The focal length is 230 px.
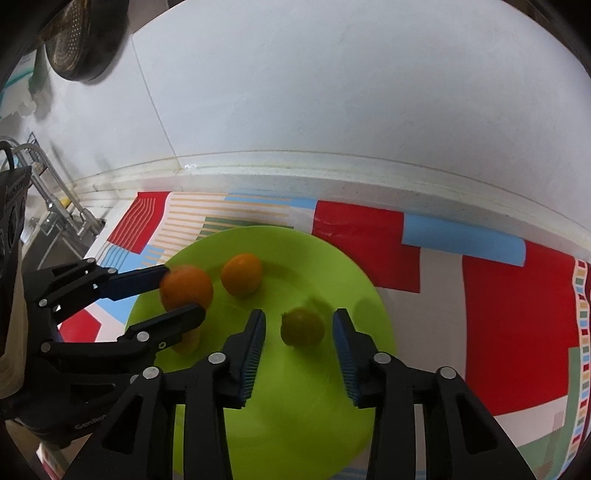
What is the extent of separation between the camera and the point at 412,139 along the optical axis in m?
0.158

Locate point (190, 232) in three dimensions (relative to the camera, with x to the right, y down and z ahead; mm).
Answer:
(-125, -25, 241)

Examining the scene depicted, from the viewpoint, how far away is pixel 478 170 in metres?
0.151

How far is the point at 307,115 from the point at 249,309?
0.560 ft

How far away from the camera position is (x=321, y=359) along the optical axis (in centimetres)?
14.4

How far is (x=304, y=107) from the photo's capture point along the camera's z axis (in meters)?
0.165

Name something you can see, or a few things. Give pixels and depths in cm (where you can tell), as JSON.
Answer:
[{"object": "tap", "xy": [55, 196]}, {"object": "lime-green plate", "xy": [314, 259], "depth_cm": 18.1}, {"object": "dark colander", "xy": [85, 37]}, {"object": "yellow-green citrus fruit", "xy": [302, 327], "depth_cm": 12.9}]

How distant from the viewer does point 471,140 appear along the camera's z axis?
13.4cm

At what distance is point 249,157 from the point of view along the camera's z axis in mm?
223

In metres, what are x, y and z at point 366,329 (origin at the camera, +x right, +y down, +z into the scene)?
(0.045, 0.050, 0.142)

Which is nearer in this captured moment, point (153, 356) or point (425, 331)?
point (153, 356)

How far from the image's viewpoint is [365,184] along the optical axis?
196mm

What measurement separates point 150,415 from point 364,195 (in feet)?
0.716

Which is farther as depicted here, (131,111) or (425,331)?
(131,111)

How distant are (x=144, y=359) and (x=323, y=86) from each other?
0.217m

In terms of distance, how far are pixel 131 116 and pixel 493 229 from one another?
0.451m

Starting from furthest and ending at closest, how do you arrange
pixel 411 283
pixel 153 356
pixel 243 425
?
1. pixel 411 283
2. pixel 243 425
3. pixel 153 356

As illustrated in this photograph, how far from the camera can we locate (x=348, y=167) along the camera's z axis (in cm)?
20.0
